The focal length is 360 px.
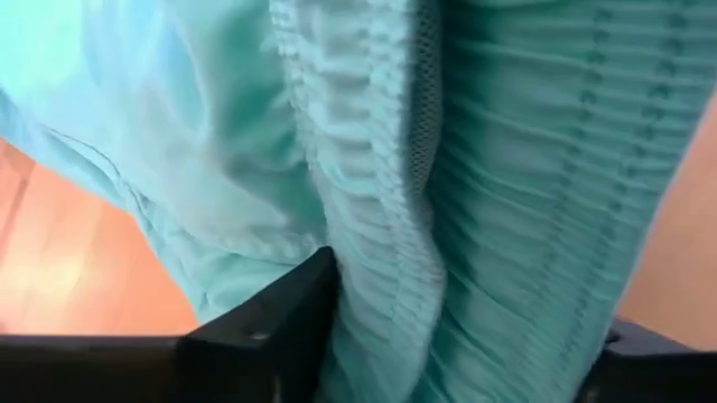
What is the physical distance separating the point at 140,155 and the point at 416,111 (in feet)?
0.516

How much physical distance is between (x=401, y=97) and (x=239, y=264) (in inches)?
4.07

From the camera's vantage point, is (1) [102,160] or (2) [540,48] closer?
(2) [540,48]

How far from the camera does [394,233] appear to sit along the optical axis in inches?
3.14

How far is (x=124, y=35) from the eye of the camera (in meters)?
0.179

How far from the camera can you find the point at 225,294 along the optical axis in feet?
0.488

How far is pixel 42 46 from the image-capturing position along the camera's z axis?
0.721 feet

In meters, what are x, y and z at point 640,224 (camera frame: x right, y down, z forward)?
(0.047, 0.003, 0.060)

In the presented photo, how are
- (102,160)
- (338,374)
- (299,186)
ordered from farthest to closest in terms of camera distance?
(102,160) → (299,186) → (338,374)

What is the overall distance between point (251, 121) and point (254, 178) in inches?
0.90

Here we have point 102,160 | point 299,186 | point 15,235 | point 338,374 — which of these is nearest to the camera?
point 338,374

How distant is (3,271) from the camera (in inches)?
10.34

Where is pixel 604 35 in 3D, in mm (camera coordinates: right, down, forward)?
(43, -30, 63)

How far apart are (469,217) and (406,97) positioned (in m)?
0.029

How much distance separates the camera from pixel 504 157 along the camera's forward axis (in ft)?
0.243

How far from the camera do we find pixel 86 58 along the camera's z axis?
0.197m

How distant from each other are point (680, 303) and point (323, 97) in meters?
0.114

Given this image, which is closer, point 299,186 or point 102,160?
point 299,186

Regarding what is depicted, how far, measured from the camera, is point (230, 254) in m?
0.150

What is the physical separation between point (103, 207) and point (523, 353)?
0.240 metres

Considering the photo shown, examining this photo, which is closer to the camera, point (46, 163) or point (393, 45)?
point (393, 45)

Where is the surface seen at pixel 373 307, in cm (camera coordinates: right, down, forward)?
(0.3, 2.3, 8.3)

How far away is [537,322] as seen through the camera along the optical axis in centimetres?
7.0
